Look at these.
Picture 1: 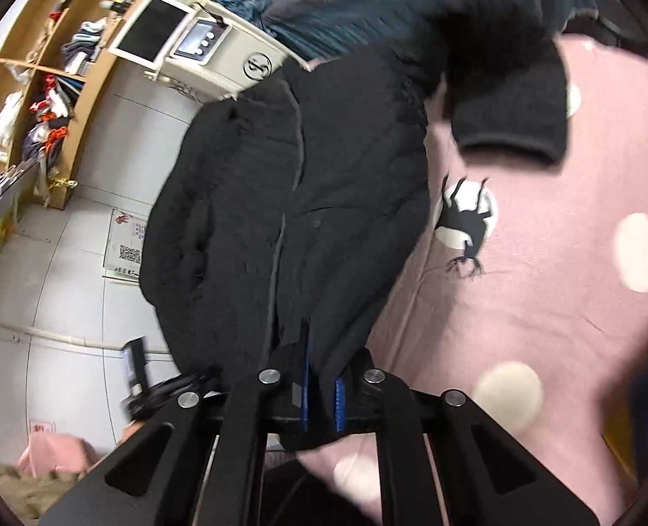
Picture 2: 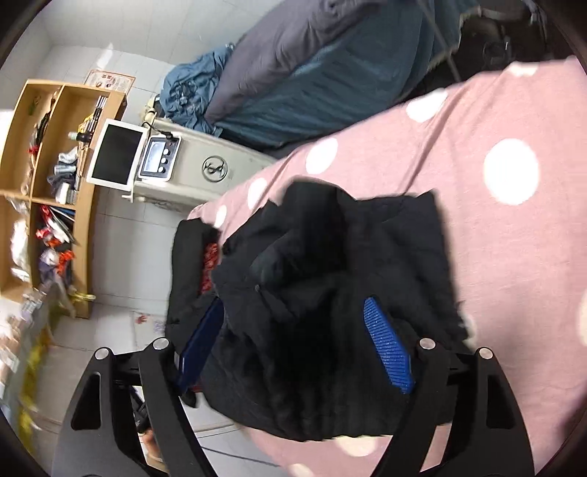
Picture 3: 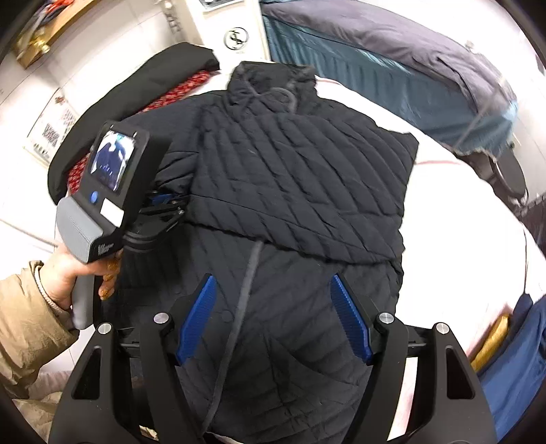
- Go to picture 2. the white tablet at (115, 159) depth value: 0.97 meters.
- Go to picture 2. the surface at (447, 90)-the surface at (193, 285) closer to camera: The surface at (447, 90).
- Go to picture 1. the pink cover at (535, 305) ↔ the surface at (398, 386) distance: 0.21 meters.
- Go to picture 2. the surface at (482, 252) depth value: 0.17 meters.
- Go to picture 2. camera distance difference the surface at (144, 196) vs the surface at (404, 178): 0.78 meters.
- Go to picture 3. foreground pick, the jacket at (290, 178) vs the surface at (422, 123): The jacket at (290, 178).
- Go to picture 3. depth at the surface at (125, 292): 0.26 meters.
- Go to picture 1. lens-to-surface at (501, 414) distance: 0.18 meters.
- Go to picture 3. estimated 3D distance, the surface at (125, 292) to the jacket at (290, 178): 0.30 meters.
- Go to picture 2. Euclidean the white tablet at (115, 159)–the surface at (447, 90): 1.49 meters.
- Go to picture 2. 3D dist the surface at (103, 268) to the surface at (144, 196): 0.80 meters.
